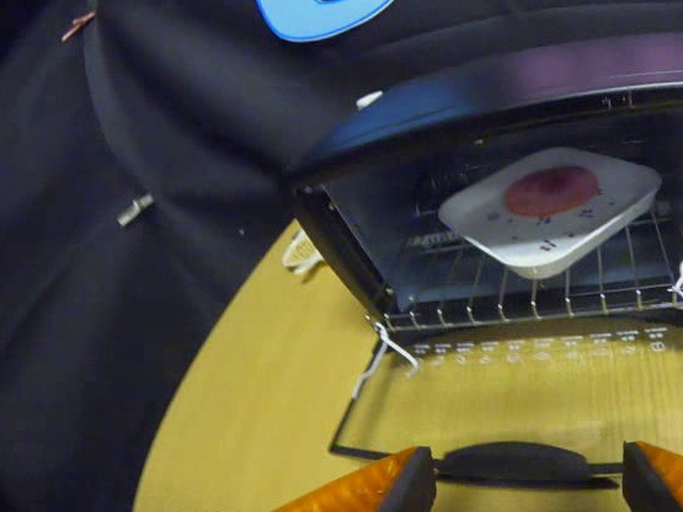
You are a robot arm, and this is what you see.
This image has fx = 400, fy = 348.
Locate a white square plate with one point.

(x=553, y=209)

